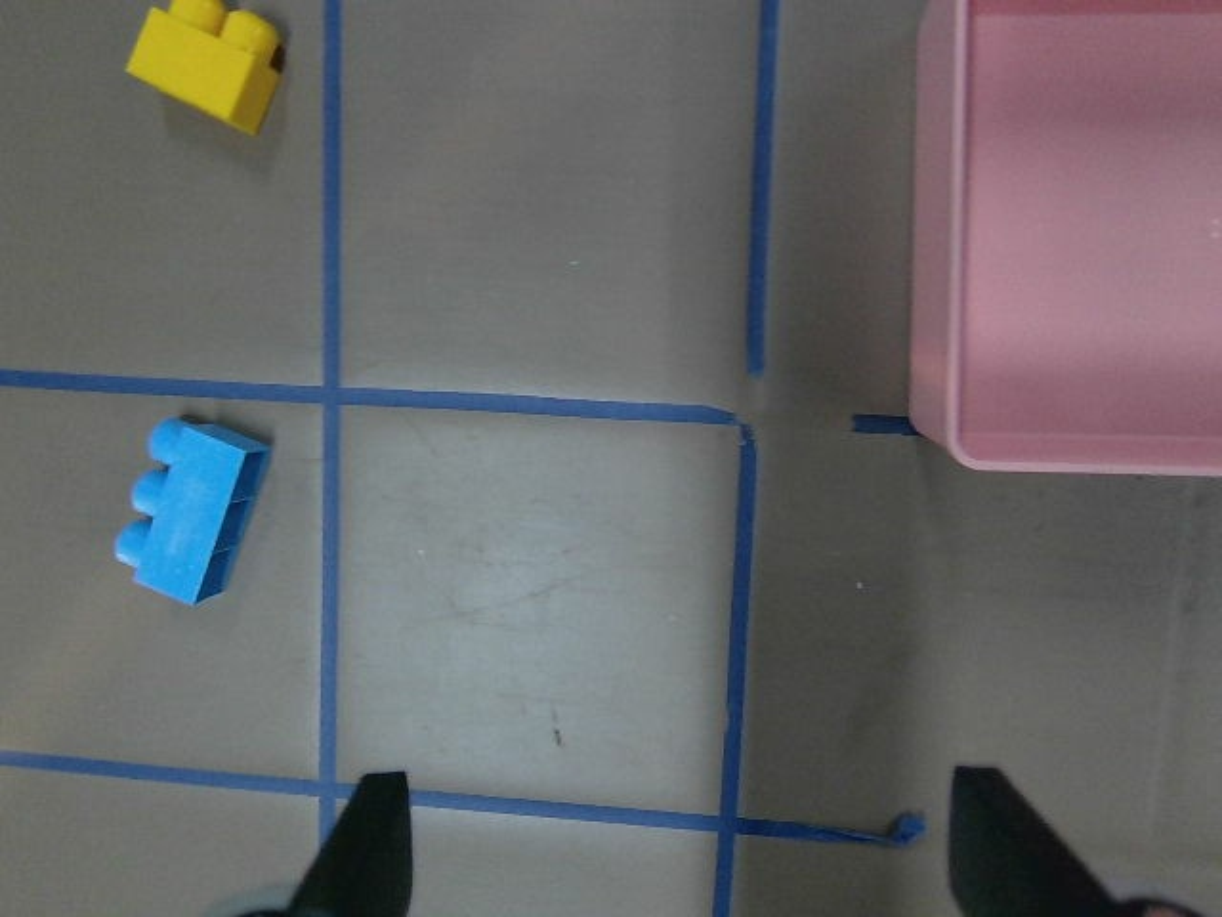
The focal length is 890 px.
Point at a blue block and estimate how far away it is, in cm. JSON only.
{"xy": [197, 501], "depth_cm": 49.0}
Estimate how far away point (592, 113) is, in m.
0.48
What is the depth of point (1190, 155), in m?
0.46
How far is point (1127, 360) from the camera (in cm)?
47.5
